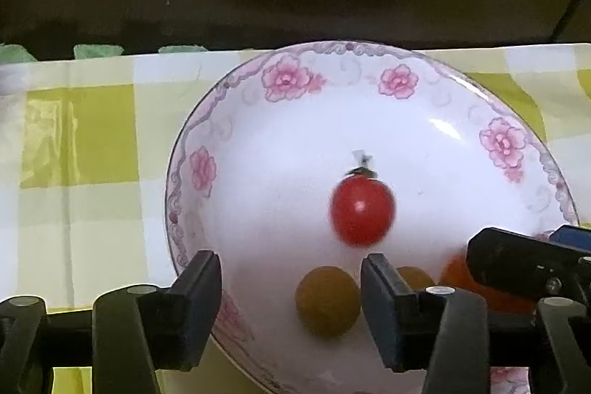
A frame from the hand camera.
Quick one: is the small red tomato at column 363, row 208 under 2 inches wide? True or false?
True
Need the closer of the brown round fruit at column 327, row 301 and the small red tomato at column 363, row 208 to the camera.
brown round fruit
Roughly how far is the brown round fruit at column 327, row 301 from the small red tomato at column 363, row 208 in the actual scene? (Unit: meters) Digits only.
0.047
